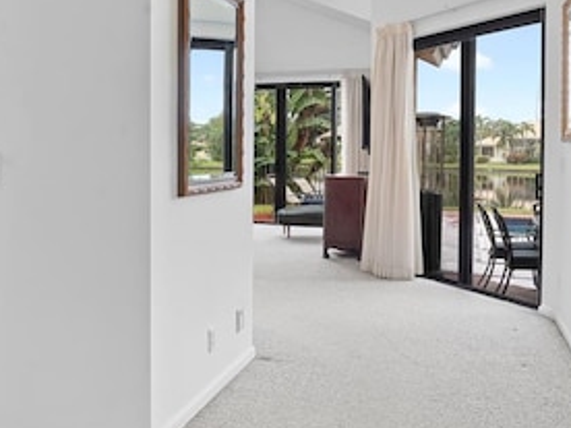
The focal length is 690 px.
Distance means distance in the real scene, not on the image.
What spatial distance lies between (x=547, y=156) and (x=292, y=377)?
2.55 meters

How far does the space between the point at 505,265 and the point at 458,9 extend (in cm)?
206

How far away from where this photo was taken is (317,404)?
124 inches

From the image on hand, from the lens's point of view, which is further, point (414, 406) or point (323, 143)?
point (323, 143)

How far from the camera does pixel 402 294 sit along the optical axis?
555cm

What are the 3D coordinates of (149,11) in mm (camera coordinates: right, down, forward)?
(-494, -737, 2461)

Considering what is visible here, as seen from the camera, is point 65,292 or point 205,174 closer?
point 65,292

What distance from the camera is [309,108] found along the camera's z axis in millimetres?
9725

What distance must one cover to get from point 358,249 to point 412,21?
2385 mm

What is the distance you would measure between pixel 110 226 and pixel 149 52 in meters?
0.65

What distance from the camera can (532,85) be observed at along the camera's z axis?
5288 mm

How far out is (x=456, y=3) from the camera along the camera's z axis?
5.48 meters

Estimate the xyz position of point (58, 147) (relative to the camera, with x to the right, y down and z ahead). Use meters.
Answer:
(-0.77, -0.23, 2.31)

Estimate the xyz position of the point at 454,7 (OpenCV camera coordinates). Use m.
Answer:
(1.33, -1.64, 5.54)

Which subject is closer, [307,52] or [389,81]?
[389,81]

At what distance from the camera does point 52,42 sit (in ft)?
7.48

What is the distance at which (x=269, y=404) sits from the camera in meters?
3.13

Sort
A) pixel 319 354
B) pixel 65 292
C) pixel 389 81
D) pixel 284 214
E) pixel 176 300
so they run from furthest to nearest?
pixel 284 214, pixel 389 81, pixel 319 354, pixel 176 300, pixel 65 292

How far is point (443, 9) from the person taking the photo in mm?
5629

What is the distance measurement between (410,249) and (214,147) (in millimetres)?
3334

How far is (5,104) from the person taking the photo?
221cm

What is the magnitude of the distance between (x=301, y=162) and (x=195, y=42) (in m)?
7.02

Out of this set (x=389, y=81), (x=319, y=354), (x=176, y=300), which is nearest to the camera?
(x=176, y=300)
